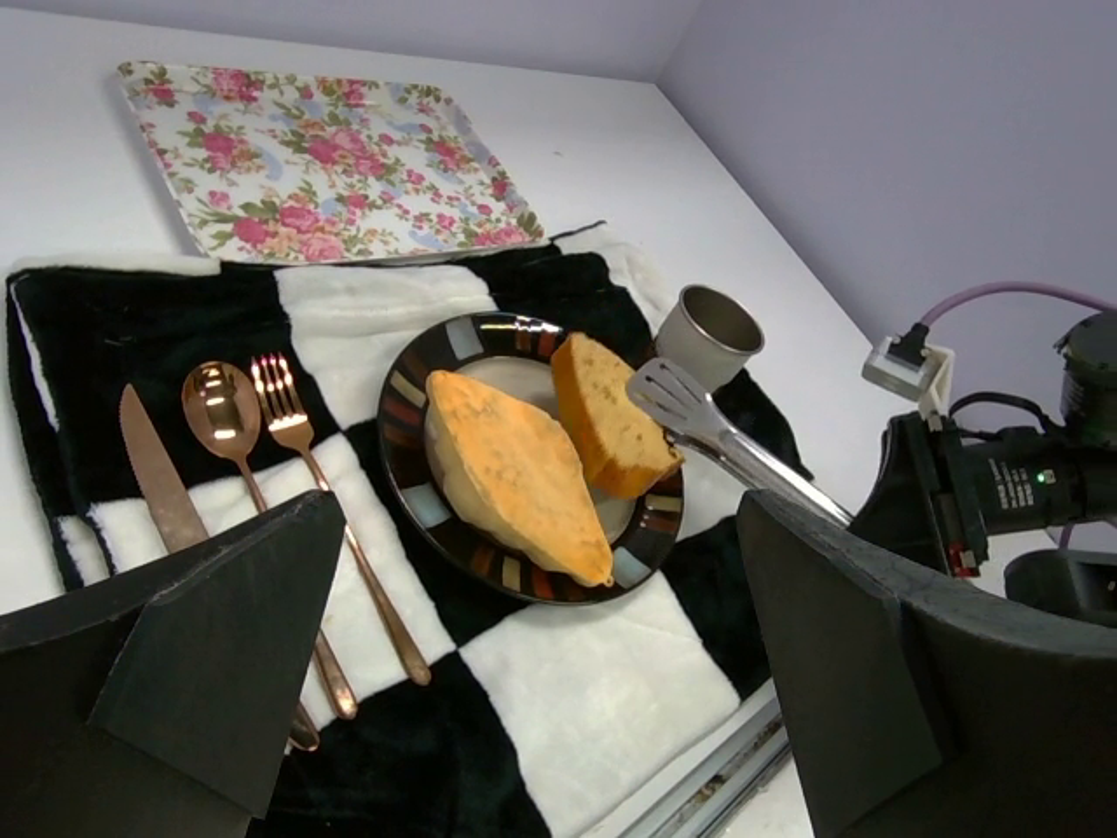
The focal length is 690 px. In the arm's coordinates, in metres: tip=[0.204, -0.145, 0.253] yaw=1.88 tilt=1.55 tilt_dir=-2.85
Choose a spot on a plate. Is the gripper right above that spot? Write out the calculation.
Plate: at (507, 350)
Spot straight below the gripper: (332, 743)
Error right in the picture: about 0.070 m
Error up in the picture: about 0.272 m
Picture right, in the arm's axes = (cos(yaw), sin(yaw)) = (cos(1.88), sin(1.88)) = (-0.304, 0.953)
Picture up, in the arm's axes = (-sin(yaw), cos(yaw)) = (-0.953, -0.304)
Move = error right * picture right + error up * picture up = 0.070 * (-0.304, 0.953) + 0.272 * (-0.953, -0.304) = (-0.280, -0.016) m
Goal = tip + move = (0.204, -0.145) + (-0.280, -0.016) = (-0.076, -0.161) m
Distance to move = sqrt((-0.280)^2 + (-0.016)^2) = 0.280 m
Lined up (within 0.02 m)? 0.280 >= 0.02, so no
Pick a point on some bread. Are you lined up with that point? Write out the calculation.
Bread: at (625, 454)
Spot straight below the gripper: (332, 743)
Error right in the picture: about 0.141 m
Error up in the picture: about 0.175 m
Picture right, in the arm's axes = (cos(yaw), sin(yaw)) = (cos(1.88), sin(1.88)) = (-0.304, 0.953)
Picture up, in the arm's axes = (-sin(yaw), cos(yaw)) = (-0.953, -0.304)
Move = error right * picture right + error up * picture up = 0.141 * (-0.304, 0.953) + 0.175 * (-0.953, -0.304) = (-0.210, 0.081) m
Goal = tip + move = (0.204, -0.145) + (-0.210, 0.081) = (-0.006, -0.064) m
Distance to move = sqrt((-0.210)^2 + 0.081^2) = 0.225 m
Lined up (within 0.02 m)? 0.225 >= 0.02, so no
